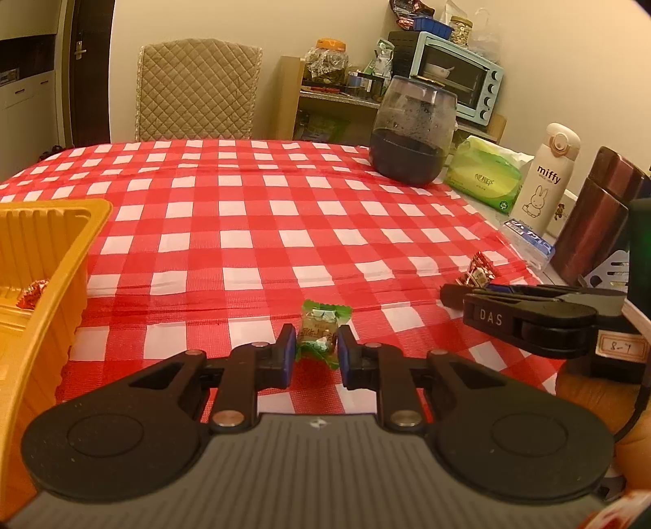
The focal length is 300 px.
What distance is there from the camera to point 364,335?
0.198 meters

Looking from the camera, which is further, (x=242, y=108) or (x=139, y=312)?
(x=242, y=108)

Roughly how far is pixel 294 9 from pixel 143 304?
1.259 metres

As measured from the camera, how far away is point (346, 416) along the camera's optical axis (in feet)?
0.200

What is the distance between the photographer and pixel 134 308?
17.7 cm

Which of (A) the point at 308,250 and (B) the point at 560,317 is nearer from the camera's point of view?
(B) the point at 560,317

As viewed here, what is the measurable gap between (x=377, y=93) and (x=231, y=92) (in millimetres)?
526

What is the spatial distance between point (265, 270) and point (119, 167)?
29.4 centimetres

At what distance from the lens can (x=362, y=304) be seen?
0.727 ft

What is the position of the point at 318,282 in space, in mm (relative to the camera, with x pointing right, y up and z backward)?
(1, -20, -232)

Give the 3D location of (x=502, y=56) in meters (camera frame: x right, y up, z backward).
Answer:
(0.814, 0.876, -0.925)

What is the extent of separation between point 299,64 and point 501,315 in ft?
2.809

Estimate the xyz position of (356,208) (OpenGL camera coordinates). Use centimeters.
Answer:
(4.5, 5.6, -34.5)

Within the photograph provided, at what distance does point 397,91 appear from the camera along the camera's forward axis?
38.5 centimetres

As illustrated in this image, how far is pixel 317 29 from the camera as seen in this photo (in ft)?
3.241

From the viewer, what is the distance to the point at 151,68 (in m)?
0.746

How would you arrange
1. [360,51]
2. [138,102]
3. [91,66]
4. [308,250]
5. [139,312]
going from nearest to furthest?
[139,312] → [308,250] → [138,102] → [360,51] → [91,66]

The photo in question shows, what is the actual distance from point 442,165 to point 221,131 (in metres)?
0.798

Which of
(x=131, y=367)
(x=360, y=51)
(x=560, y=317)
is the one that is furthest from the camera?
(x=360, y=51)

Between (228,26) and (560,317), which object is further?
(228,26)

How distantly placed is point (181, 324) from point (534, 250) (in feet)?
1.274

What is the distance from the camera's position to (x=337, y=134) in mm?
1288

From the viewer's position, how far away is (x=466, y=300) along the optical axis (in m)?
0.170
